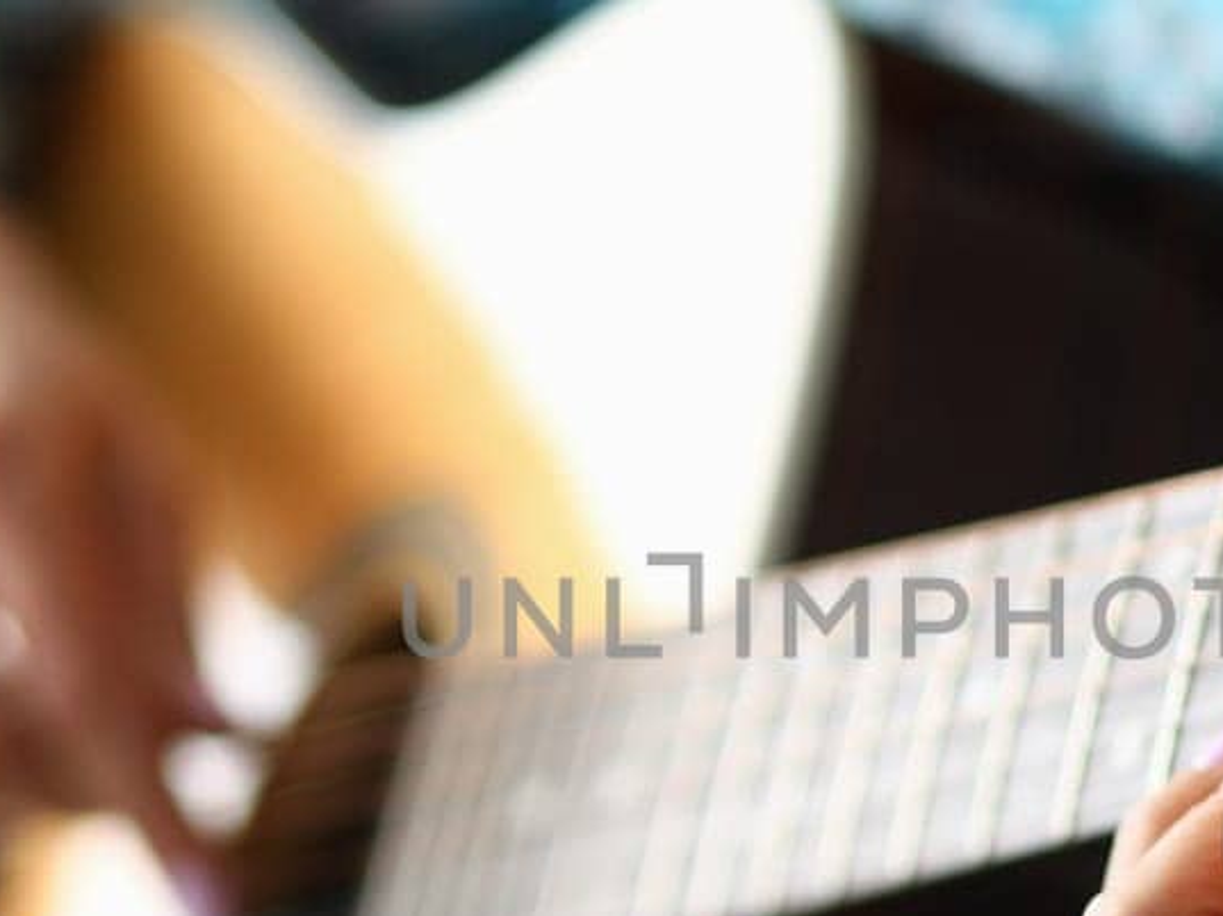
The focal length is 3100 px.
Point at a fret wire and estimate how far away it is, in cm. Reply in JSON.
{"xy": [1094, 687], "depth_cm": 42.4}
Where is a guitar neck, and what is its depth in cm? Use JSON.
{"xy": [1171, 639], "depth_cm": 41.3}
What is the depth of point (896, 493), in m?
0.559
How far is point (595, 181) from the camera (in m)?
0.634
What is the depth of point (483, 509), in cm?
63.0
